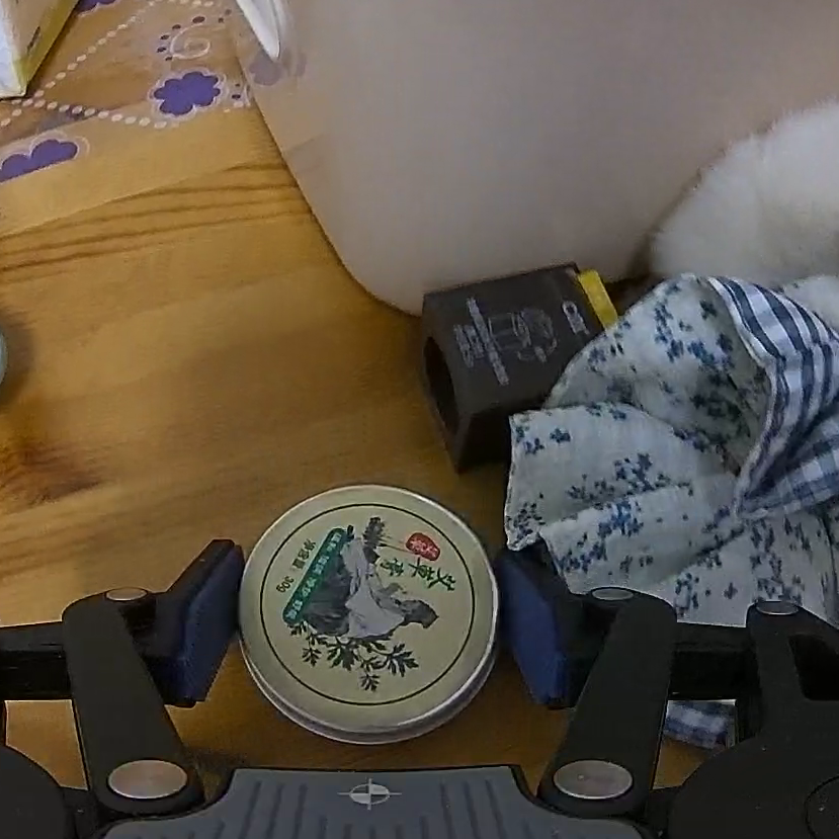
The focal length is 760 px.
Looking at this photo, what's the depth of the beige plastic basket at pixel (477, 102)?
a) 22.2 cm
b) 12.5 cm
b)
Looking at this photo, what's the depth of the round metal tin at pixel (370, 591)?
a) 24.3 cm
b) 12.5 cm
b)
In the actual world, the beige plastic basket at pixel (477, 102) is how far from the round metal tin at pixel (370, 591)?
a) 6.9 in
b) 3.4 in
b)
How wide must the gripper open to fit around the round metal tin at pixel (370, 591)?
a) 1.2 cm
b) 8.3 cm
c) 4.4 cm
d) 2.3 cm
c)
